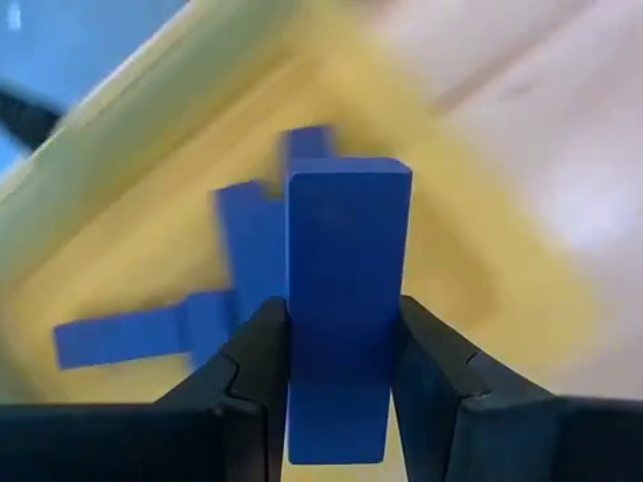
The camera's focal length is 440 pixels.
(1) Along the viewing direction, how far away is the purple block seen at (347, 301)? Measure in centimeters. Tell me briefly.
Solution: About 9.0 cm from the camera.
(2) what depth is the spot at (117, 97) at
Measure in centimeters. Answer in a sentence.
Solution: It's roughly 19.8 cm from the lens.
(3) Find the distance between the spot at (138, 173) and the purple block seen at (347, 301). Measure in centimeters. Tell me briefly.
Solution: Roughly 18.8 cm in a straight line.
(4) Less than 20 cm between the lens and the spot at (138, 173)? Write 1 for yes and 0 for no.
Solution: 0
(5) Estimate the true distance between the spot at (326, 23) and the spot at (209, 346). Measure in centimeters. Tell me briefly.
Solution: Looks like 17.5 cm.
